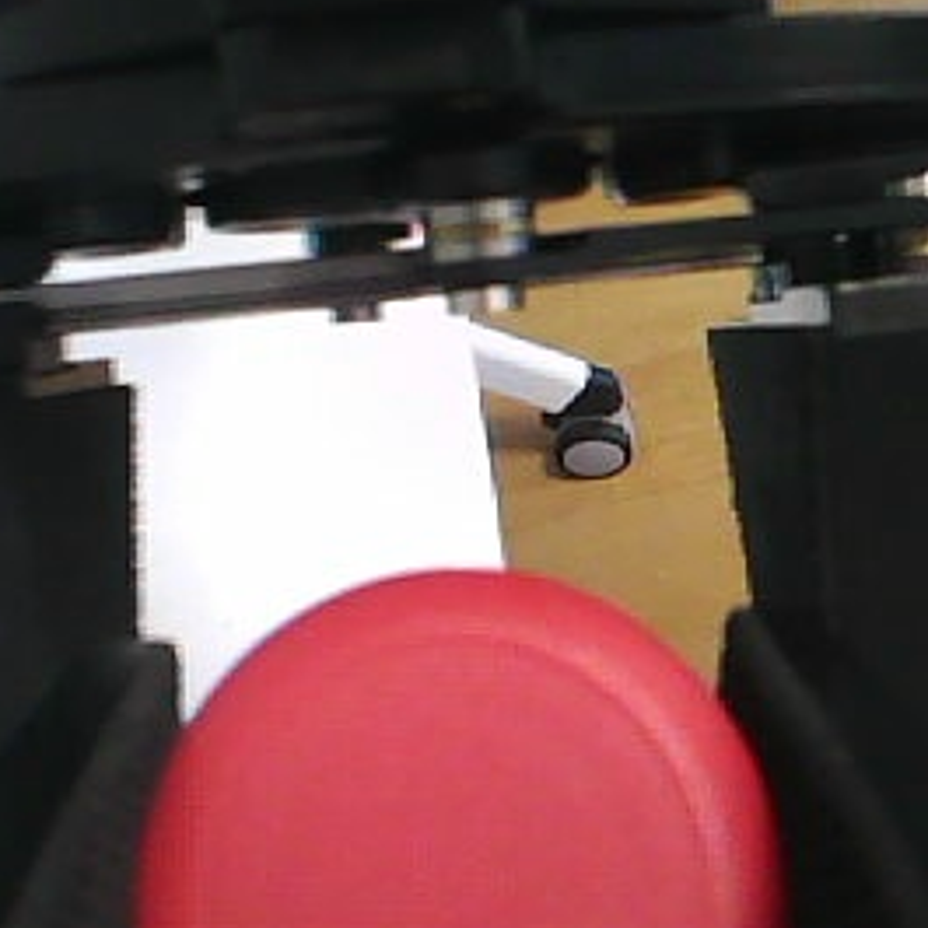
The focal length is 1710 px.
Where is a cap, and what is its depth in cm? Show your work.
Position in the image: (464, 898)
Endpoints: (141, 857), (775, 857)
Span in the image = 775 - 141 = 634 px
Actual span: about 3.3 cm
Distance = focal length * actual span / span in the image = 1710 * 3.3 / 634 = 8.9 cm
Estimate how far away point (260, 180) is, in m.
0.14
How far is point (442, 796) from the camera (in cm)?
9.0
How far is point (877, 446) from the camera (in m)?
0.16
